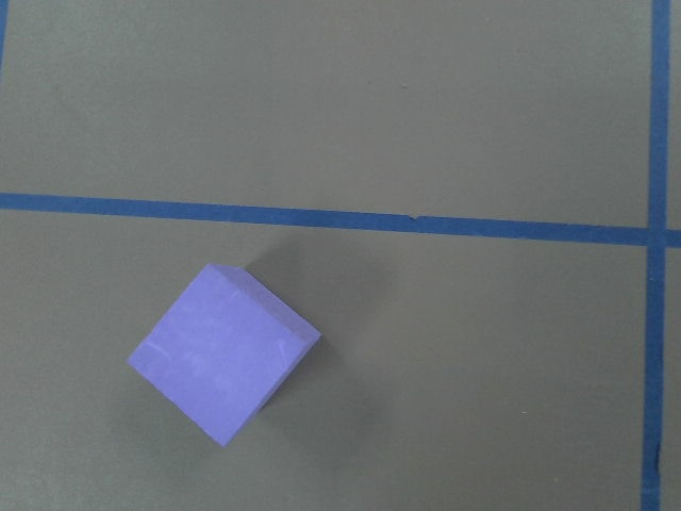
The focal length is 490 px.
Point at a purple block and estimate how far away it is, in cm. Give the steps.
Pixel: (228, 341)
Opposite edges: (171, 306), (273, 391)
Size in pixels = √((273 - 171)² + (391 - 306)²) = 133 px
Actual size ≈ 6.1 cm
Depth = focal length × actual size / size in pixels = 490 × 6.1 / 133 = 22.5 cm
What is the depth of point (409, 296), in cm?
27.9
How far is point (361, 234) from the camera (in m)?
0.284
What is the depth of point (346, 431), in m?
0.277
